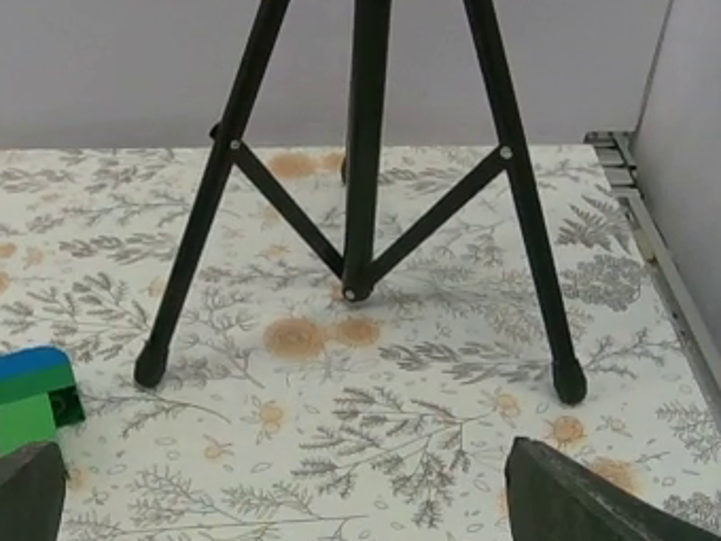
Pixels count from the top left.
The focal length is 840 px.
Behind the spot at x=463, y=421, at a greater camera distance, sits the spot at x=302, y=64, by 215 mm.
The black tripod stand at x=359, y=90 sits 456 mm from the camera.
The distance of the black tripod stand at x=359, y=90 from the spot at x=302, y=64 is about 257 mm.
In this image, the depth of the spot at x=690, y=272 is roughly 626 mm.
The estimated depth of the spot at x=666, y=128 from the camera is 680 mm.
